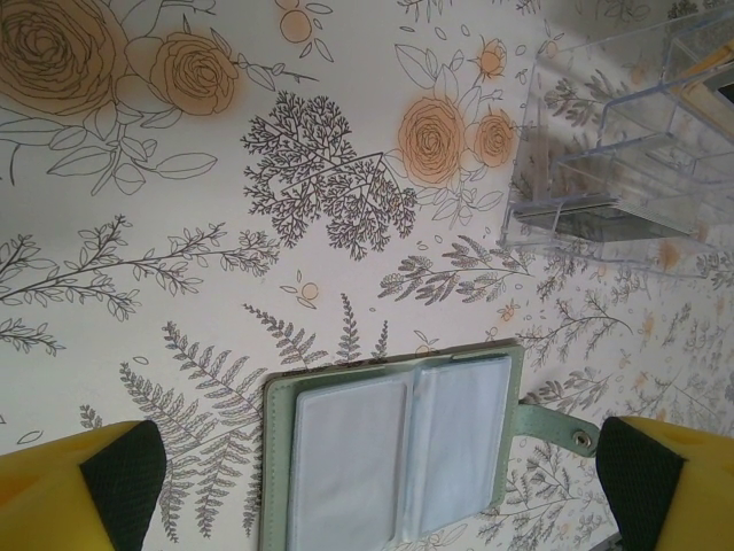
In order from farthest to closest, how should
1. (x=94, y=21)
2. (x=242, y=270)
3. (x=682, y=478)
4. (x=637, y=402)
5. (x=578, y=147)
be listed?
(x=637, y=402) → (x=578, y=147) → (x=242, y=270) → (x=94, y=21) → (x=682, y=478)

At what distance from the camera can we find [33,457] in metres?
0.075

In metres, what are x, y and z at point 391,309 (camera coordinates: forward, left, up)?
(0.214, -0.010, -0.016)

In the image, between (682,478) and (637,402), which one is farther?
(637,402)

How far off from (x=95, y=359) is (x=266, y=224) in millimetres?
75

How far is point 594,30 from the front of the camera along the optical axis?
0.852 ft

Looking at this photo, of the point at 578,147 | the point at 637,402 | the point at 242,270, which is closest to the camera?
the point at 242,270

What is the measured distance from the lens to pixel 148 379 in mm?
159

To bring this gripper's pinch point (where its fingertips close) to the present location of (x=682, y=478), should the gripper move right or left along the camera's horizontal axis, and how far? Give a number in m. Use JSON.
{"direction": "right", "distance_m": 0.047}

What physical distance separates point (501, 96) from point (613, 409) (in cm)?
26.3

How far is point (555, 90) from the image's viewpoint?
0.250 meters

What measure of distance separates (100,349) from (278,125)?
101 mm

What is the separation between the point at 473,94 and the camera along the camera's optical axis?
218 millimetres

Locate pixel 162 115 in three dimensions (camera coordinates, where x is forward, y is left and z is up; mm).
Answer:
(147, 69, 53)

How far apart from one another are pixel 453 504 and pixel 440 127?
0.203m

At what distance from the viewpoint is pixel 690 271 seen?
38.4cm

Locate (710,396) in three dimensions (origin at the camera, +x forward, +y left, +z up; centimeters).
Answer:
(45.9, -35.3, -12.5)

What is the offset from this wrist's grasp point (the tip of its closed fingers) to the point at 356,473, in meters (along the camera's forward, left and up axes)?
(0.114, 0.009, -0.058)

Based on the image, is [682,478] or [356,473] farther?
[356,473]

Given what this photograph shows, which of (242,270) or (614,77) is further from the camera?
(614,77)

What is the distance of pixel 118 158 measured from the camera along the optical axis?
14.3 cm

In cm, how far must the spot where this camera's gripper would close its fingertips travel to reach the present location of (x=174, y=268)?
10.3

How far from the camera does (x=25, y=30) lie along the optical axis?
126mm

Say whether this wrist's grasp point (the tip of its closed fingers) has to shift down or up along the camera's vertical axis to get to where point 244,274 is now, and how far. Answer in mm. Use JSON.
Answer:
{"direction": "up", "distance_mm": 35}

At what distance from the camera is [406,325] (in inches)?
8.67

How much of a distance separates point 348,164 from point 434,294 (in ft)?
0.262

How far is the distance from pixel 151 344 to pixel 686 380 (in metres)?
0.465
